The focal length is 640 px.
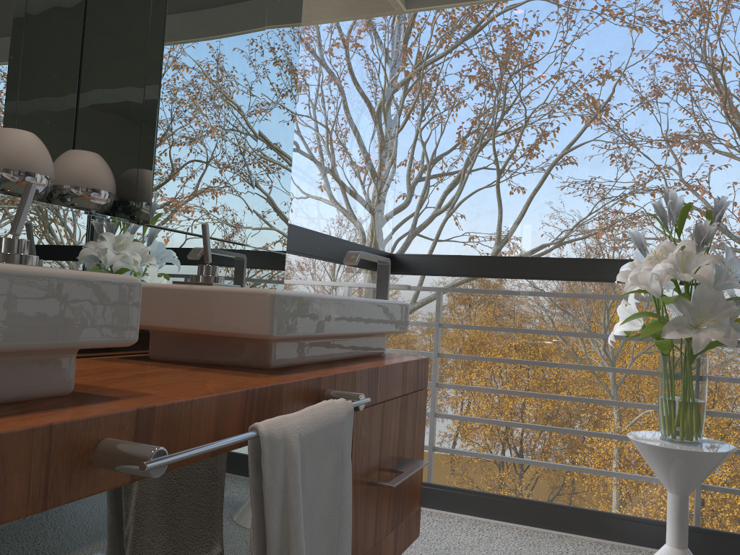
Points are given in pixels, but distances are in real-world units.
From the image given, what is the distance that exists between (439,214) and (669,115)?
40.8ft

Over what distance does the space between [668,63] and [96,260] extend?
4.37 m

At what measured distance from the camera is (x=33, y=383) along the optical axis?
2.34 feet

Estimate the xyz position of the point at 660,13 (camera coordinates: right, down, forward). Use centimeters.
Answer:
(210, -187, 464)

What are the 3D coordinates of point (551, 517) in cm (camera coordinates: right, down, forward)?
(72, 98, 253)

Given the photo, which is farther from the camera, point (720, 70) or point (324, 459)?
point (720, 70)

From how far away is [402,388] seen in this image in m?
1.56

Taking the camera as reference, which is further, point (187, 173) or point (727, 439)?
point (727, 439)

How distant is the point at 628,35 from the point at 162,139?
4.20 metres

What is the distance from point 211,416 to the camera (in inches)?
33.1

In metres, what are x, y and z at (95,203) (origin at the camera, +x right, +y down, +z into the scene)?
(-0.55, -0.14, 1.29)

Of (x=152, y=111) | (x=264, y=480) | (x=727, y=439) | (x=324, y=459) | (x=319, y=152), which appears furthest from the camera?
(x=727, y=439)

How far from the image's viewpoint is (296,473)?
2.82 feet

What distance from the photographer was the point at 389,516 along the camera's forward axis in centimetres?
150

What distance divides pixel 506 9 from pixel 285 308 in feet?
49.4

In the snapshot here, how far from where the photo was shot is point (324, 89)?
4.37m

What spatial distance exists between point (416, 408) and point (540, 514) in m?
1.21

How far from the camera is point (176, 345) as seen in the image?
4.09 feet

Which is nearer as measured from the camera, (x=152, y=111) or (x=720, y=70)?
(x=152, y=111)

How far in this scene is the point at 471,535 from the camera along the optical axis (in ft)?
7.92

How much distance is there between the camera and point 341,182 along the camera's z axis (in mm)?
12764

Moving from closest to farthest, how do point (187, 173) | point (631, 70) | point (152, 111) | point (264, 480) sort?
point (264, 480) < point (152, 111) < point (187, 173) < point (631, 70)

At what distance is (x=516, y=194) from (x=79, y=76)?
12.7 ft
